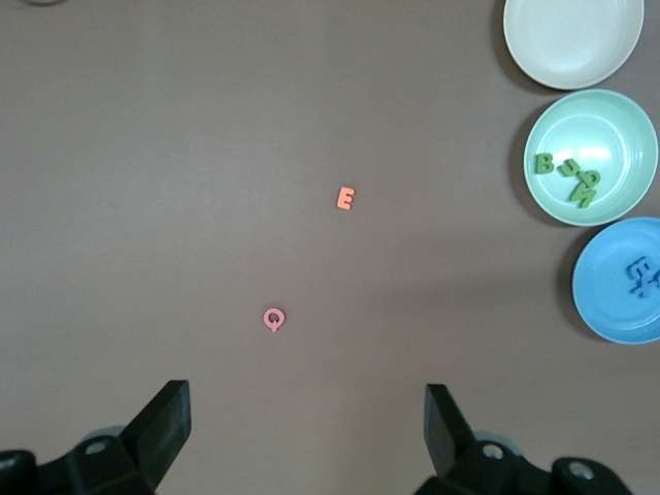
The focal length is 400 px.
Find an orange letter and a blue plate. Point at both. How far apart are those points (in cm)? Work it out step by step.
Orange letter: pixel (347, 193), depth ≈ 61.7 cm
Blue plate: pixel (617, 268), depth ≈ 62.4 cm
Gap in the image plane ≈ 44.2 cm
Depth gap = 62.4 − 61.7 = 0.7 cm
Total distance = √(gap in the image plane² + depth gap²) = √(44.2² + 0.7²) = 44.2 cm
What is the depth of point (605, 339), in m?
0.644
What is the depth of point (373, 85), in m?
0.605
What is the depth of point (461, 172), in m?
0.618
